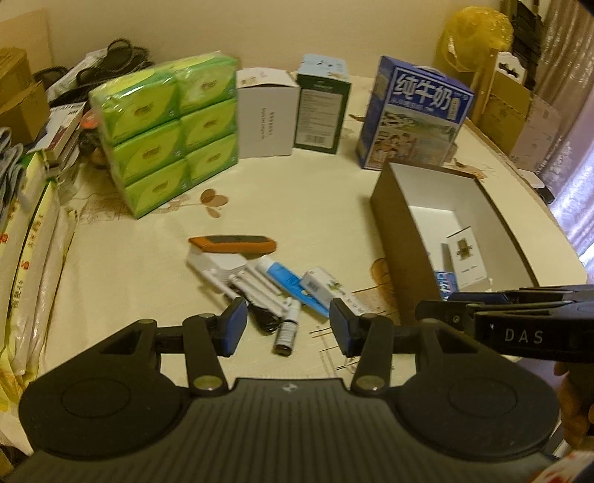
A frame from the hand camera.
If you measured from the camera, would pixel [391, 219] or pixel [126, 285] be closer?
pixel [126, 285]
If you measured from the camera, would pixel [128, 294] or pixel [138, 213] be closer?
pixel [128, 294]
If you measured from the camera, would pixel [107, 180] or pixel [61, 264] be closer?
pixel [61, 264]
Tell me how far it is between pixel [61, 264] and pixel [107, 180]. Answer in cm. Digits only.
24.6
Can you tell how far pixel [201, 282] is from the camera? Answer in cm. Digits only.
41.7
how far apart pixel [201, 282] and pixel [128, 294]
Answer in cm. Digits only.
12.6
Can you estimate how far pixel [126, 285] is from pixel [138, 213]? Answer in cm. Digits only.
15.2
